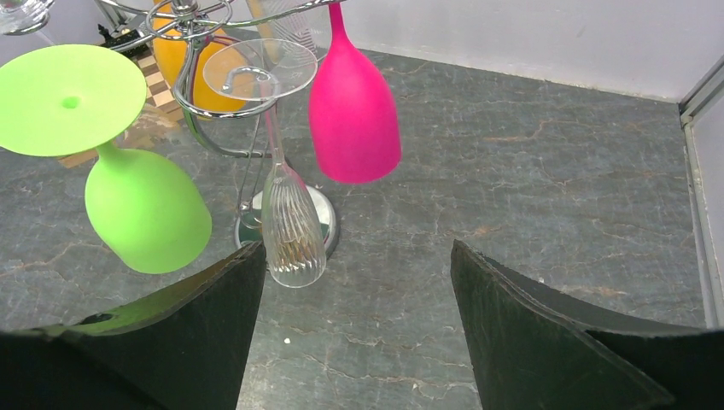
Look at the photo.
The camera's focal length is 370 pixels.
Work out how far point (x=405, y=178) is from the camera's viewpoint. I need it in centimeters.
Roughly 55.9 centimetres from the viewpoint.
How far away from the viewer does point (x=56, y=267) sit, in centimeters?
About 51.3 centimetres.
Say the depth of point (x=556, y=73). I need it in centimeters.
It's roughly 65.5 centimetres from the lens.
